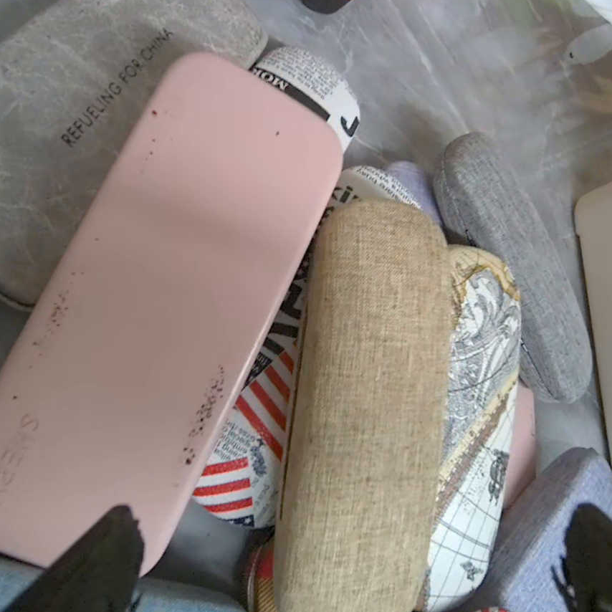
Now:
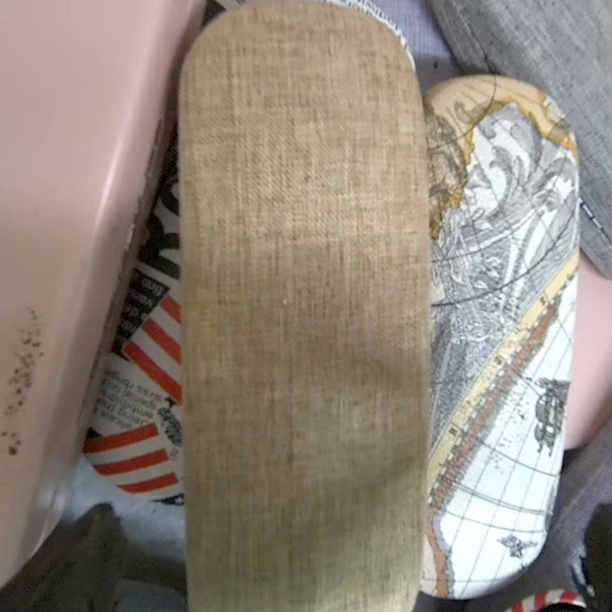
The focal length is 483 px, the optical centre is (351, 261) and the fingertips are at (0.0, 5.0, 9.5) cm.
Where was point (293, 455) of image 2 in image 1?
[369, 477]
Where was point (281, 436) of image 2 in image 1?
[364, 465]
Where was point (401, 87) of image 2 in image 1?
[443, 258]
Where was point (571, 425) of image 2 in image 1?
[506, 487]
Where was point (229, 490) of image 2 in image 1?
[329, 498]
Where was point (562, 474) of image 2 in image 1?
[500, 522]
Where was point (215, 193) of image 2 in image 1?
[344, 308]
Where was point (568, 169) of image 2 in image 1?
[516, 313]
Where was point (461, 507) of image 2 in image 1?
[440, 537]
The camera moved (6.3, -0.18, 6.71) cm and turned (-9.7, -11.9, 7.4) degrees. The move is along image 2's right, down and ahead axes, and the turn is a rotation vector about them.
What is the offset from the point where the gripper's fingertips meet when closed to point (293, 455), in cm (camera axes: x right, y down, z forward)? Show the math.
In image 1: (369, 477)
Lens distortion: small
With the camera's turn undone = (369, 477) rotated by (9.7, 11.9, -7.4) degrees = (490, 380)
Disparity in x = 490 - 293 = 197 px
Pixels from centre = 490 - 351 = 139 px
Depth = (focal length * move right - pixels from centre * move ahead) / disparity = (483 * 6.3 - 139 * 6.71) / 197 = (3042.9 - 932.69) / 197 = 2110.21 / 197 = 10.7 cm
Right of the camera ~ -1.3 cm
Down from the camera ~ 4.0 cm
Offset = (right, down, depth) - fingertips = (-1.3, 4.0, 10.7) - (0.0, 5.0, 9.5) = (-1.3, -1.0, 1.2) cm
Between the fingers? no
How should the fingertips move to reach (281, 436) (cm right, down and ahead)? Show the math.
In image 1: (364, 465)
Lens distortion: small
With the camera's turn undone = (364, 465) rotated by (9.7, 11.9, -7.4) degrees = (484, 369)
Disparity in x = 484 - 281 = 203 px
Pixels from centre = 484 - 351 = 133 px
Depth = (focal length * move right - pixels from centre * move ahead) / disparity = (483 * 6.3 - 133 * 6.71) / 203 = (3042.9 - 892.43) / 203 = 2150.47 / 203 = 10.6 cm
Right of the camera ~ -1.5 cm
Down from the camera ~ 3.6 cm
Offset = (right, down, depth) - fingertips = (-1.5, 3.6, 10.6) - (0.0, 5.0, 9.5) = (-1.5, -1.4, 1.1) cm
Between the fingers? no
